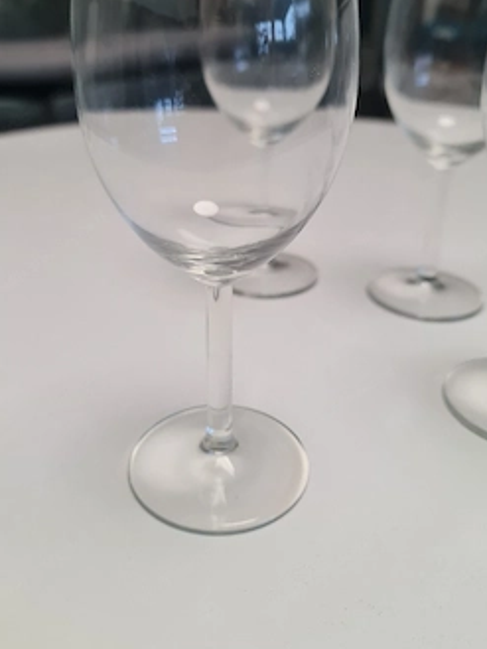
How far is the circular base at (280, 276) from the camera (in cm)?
38.7
